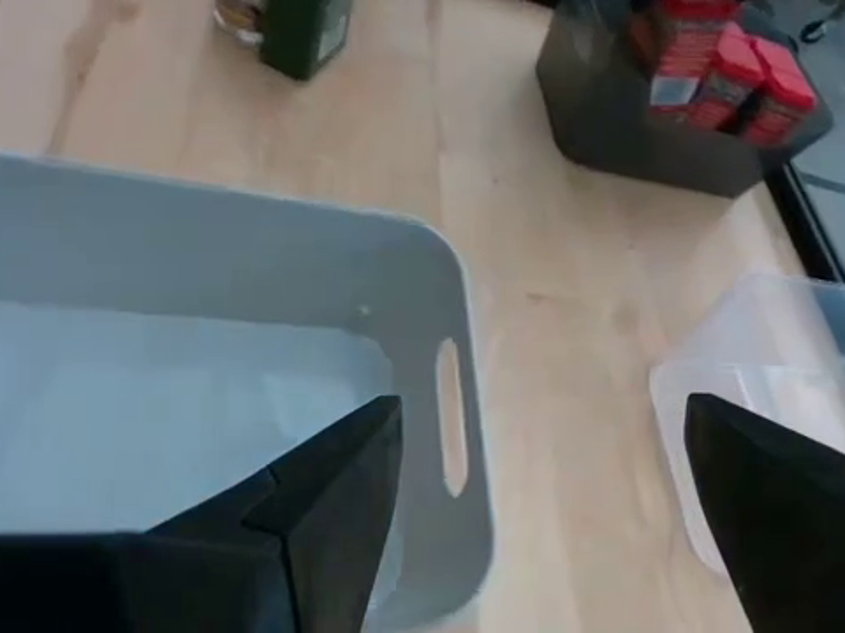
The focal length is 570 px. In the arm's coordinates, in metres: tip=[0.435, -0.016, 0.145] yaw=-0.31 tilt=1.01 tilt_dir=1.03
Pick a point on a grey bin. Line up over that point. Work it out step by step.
Grey bin: at (51, 234)
Spot straight below the gripper: (386, 567)
Error right in the image ≈ -0.136 m
Error up in the image ≈ 0.088 m
Image right, in the arm's axes = (cos(yaw), sin(yaw)) = (cos(-0.31), sin(-0.31)) = (0.952, -0.305)
Image up, in the arm's axes = (-sin(yaw), cos(yaw)) = (0.305, 0.952)
Move = error right · image right + error up · image up = -0.136 · (0.952, -0.305) + 0.088 · (0.305, 0.952) = (-0.103, 0.125) m
New position = tip + move = (0.435, -0.016) + (-0.103, 0.125) = (0.332, 0.109) m
Length of the move = √((-0.103)² + 0.125²) = 0.162 m
Already lined up (within 0.02 m)? 0.162 ≥ 0.02, so no
